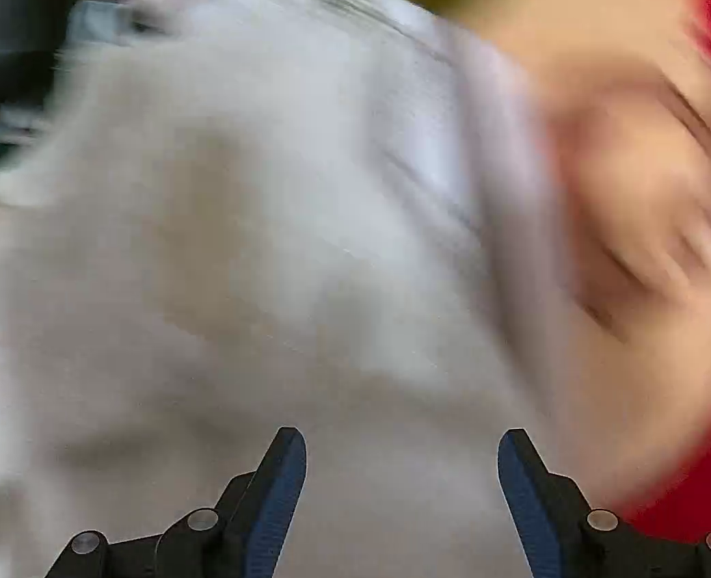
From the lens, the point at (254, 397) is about 16.9 centimeters away.
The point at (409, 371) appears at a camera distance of 15.4 centimeters.
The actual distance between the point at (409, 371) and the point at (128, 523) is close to 16.7 centimeters.
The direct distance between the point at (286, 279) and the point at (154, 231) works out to 7.8 centimeters.
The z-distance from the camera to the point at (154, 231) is 19.0 centimeters.
